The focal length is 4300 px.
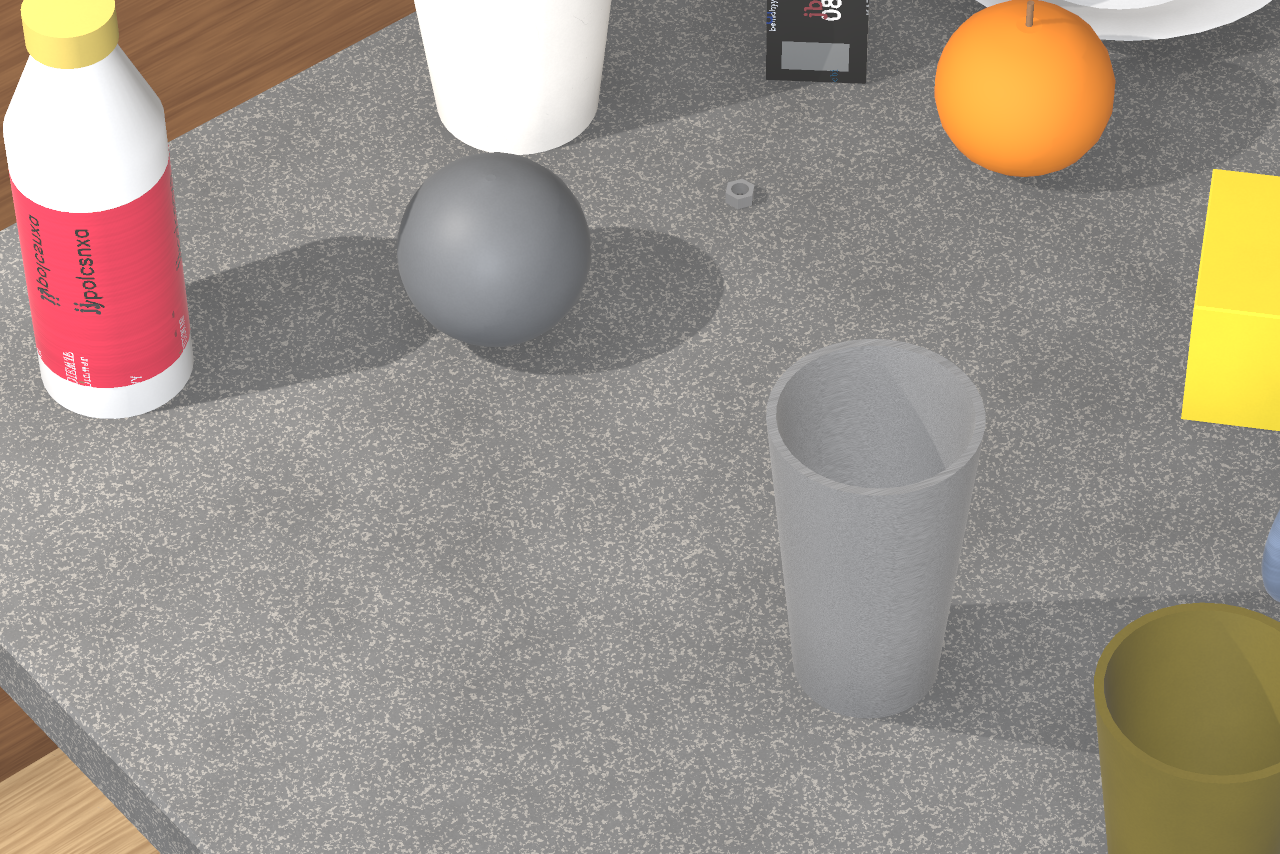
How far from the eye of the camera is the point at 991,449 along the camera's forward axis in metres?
1.450

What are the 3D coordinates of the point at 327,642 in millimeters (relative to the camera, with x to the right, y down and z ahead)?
(-101, 70, 1393)

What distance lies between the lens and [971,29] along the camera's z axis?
152.0 centimetres

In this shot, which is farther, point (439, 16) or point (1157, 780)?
point (439, 16)

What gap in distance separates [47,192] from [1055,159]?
0.362 metres

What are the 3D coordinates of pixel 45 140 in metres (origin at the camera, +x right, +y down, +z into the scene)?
(-0.191, -0.092, 1.382)

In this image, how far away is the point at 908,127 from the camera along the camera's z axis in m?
1.564

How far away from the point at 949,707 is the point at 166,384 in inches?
11.63

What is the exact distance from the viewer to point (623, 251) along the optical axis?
1520 millimetres

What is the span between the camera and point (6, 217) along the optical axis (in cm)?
197.1

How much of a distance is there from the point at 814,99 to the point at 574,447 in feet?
0.644

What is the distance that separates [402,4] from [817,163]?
55.9 cm

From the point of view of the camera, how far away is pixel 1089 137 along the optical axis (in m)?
1.519

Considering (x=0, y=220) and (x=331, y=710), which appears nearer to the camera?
(x=331, y=710)

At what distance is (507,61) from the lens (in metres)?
1.517

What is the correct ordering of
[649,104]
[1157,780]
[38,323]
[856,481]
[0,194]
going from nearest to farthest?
[1157,780], [856,481], [38,323], [649,104], [0,194]

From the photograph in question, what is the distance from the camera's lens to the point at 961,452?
1324 millimetres
